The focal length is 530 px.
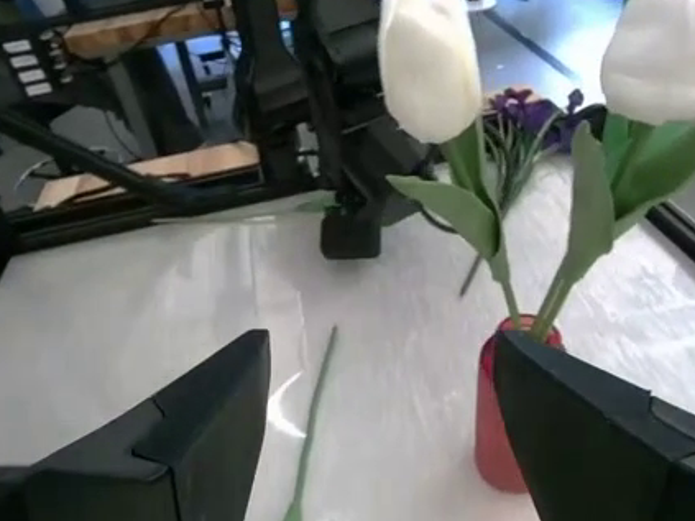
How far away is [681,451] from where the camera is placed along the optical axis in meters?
0.061

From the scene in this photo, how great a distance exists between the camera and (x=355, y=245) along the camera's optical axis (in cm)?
52.1

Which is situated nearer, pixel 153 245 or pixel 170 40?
pixel 153 245

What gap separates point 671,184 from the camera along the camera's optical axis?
0.178 metres

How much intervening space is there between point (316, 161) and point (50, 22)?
127.9 centimetres

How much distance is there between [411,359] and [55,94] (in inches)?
63.09

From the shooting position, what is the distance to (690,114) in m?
0.148

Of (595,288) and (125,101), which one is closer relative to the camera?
(595,288)

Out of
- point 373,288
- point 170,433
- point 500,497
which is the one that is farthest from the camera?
point 373,288

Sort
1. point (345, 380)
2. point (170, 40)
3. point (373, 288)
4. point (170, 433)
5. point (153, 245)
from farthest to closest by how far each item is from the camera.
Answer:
point (170, 40) > point (153, 245) > point (373, 288) > point (345, 380) > point (170, 433)

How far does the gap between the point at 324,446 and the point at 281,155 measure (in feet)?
1.193

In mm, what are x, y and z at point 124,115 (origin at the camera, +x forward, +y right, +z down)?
(1627, -687, -445)

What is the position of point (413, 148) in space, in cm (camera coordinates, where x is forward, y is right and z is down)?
(43.0, 5.3, -9.0)

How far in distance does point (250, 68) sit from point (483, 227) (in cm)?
42.7

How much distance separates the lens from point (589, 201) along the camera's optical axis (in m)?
0.190

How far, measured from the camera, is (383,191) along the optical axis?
1.460 feet

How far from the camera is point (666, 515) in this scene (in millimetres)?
60

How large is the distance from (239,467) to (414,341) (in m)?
0.395

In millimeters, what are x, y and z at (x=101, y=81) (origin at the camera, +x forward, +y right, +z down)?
(1599, -746, -542)

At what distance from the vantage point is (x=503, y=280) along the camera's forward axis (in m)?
0.239

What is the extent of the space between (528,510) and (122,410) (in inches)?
13.02

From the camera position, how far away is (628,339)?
0.437 metres

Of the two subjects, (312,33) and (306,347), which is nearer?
(312,33)
